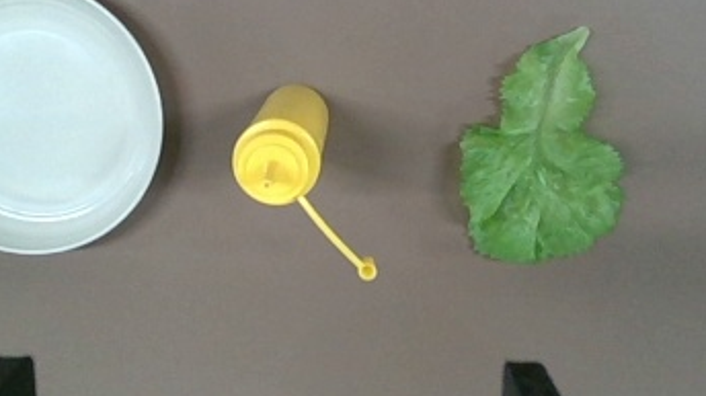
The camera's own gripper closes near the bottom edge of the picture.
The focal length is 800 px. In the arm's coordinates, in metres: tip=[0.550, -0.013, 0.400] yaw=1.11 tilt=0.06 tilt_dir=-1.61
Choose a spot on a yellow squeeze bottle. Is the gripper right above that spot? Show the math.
Yellow squeeze bottle: at (280, 148)
Going straight down, the gripper lands at: (338, 96)
Gap right in the image ≈ -0.026 m
Gap up in the image ≈ -0.005 m
Image right, in the arm's axes = (cos(yaw), sin(yaw)) = (cos(1.11), sin(1.11)) = (0.445, 0.896)
Image up, in the arm's axes = (-sin(yaw), cos(yaw)) = (-0.896, 0.445)
Move = gap right · image right + gap up · image up = -0.026 · (0.445, 0.896) + (-0.005) · (-0.896, 0.445) = (-0.007, -0.026) m
Goal = tip + move = (0.550, -0.013) + (-0.007, -0.026) = (0.543, -0.039) m
Length of the move = √((-0.007)² + (-0.026)²) = 0.027 m
Lined up (within 0.02 m)? 0.027 ≥ 0.02, so no
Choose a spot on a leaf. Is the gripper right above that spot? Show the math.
Leaf: at (540, 191)
Going straight down, the gripper lands at: (338, 96)
Gap right in the image ≈ 0.139 m
Gap up in the image ≈ -0.064 m
Image right, in the arm's axes = (cos(yaw), sin(yaw)) = (cos(1.11), sin(1.11)) = (0.445, 0.896)
Image up, in the arm's axes = (-sin(yaw), cos(yaw)) = (-0.896, 0.445)
Move = gap right · image right + gap up · image up = 0.139 · (0.445, 0.896) + (-0.064) · (-0.896, 0.445) = (0.119, 0.096) m
Goal = tip + move = (0.550, -0.013) + (0.119, 0.096) = (0.669, 0.083) m
Length of the move = √(0.119² + 0.096²) = 0.153 m
Lined up (within 0.02 m)? 0.153 ≥ 0.02, so no
